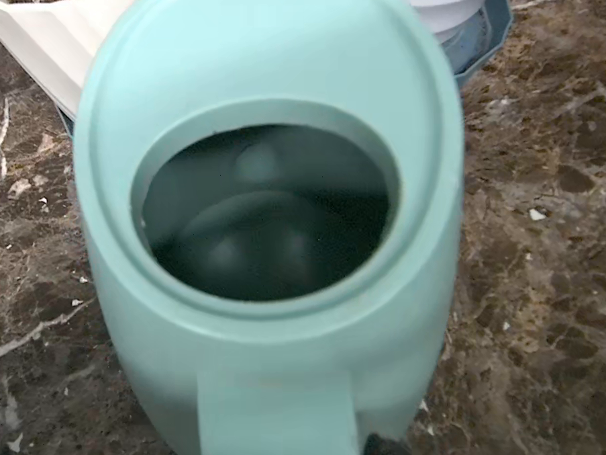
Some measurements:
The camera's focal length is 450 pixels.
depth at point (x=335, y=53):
105 mm
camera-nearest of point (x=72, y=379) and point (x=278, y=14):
point (x=278, y=14)
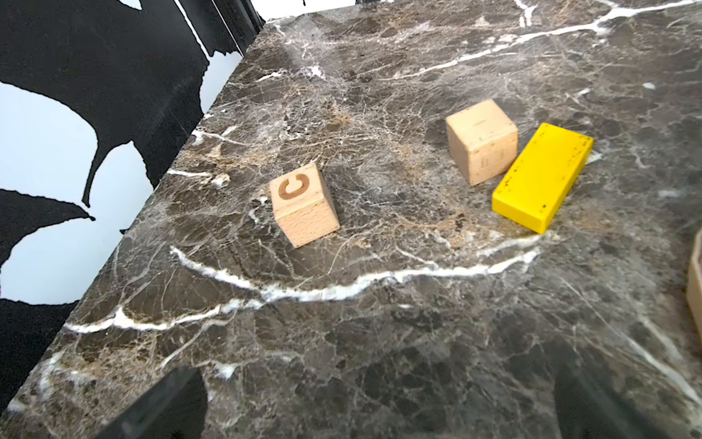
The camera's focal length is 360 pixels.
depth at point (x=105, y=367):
221 mm
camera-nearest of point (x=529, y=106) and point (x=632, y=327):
point (x=632, y=327)
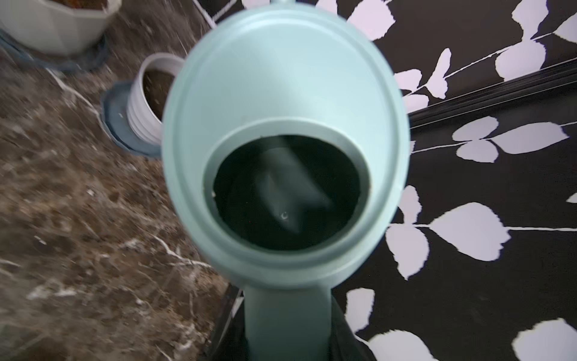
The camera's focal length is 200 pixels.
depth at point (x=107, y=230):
326 mm
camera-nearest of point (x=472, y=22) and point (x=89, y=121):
point (x=89, y=121)
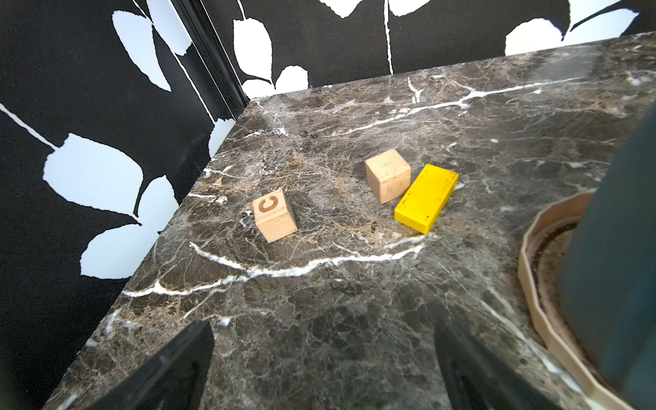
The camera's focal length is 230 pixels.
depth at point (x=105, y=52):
263 mm
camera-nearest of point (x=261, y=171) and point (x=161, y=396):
point (x=161, y=396)
